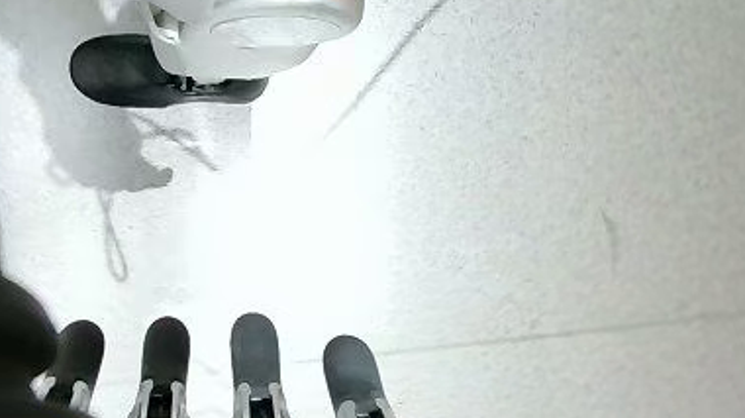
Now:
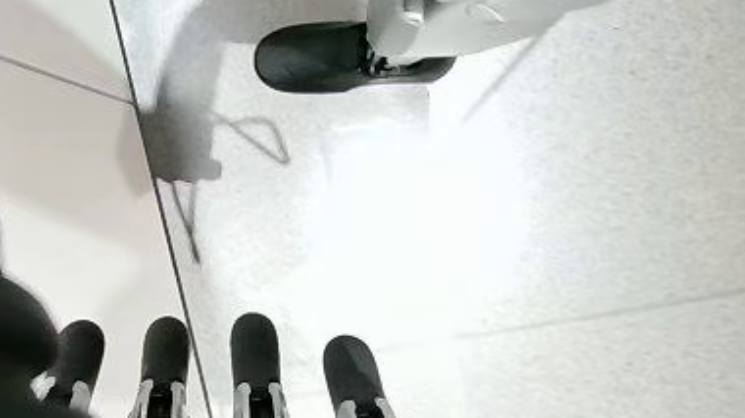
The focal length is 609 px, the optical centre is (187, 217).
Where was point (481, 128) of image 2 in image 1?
[286, 163]
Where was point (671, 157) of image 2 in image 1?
[449, 211]
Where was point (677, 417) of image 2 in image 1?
out of view
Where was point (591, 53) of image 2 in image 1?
[388, 105]
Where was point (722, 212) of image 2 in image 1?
[489, 267]
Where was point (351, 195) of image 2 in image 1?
[159, 215]
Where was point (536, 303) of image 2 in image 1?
[322, 338]
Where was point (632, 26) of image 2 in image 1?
[425, 84]
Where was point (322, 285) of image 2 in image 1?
[120, 306]
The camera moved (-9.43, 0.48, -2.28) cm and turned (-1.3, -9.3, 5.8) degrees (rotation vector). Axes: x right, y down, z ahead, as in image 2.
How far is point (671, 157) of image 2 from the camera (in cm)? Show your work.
In image 1: (449, 211)
Lens distortion: too large to triangulate
Depth ~ 57.0 cm
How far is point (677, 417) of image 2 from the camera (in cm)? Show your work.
In image 1: out of view, so can't triangulate
Depth ~ 59.3 cm
